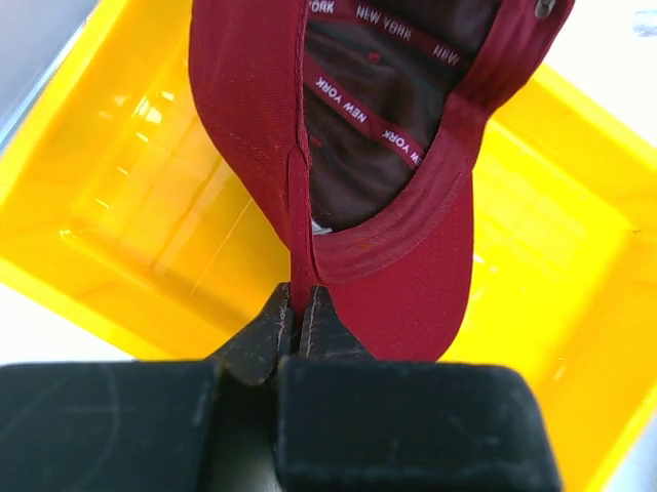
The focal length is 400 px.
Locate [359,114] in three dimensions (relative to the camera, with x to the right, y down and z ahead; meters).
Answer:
(0.024, -0.083, 0.247)

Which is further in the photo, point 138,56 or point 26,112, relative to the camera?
point 26,112

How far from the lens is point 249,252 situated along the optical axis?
259 mm

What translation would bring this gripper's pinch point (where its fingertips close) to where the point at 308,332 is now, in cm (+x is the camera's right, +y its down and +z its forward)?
(0.2, 0.3, -5.3)

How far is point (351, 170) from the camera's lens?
241mm

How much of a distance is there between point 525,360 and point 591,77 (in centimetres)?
20.0

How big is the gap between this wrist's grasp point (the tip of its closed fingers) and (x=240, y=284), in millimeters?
120

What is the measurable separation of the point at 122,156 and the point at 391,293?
0.183 m

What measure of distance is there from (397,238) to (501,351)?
0.123 metres

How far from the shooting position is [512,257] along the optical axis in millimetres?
275

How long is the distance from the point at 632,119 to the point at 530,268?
0.413 ft

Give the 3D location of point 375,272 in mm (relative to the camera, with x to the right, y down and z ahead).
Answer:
(31, 13, 227)

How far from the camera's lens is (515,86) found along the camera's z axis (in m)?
0.227

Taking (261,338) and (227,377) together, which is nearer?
(227,377)

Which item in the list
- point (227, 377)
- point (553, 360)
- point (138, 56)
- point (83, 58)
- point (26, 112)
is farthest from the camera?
point (553, 360)

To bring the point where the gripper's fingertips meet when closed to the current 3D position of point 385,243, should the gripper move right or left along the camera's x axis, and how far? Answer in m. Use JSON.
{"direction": "right", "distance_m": 0.042}

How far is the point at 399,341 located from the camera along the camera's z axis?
0.231 metres

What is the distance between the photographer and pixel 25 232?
213 mm

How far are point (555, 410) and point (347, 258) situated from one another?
0.184 metres

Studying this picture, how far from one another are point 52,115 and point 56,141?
17 millimetres

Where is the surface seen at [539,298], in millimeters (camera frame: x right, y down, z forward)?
(153, 34, 279)

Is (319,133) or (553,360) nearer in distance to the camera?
(319,133)

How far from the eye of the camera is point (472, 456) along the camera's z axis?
30mm

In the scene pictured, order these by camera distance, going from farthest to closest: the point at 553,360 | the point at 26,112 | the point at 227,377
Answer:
1. the point at 553,360
2. the point at 26,112
3. the point at 227,377

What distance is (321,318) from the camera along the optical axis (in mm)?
107

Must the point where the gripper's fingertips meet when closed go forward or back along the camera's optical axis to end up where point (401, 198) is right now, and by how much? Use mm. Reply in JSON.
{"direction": "forward", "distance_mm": 87}

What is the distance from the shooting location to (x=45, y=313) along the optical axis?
25.3 centimetres
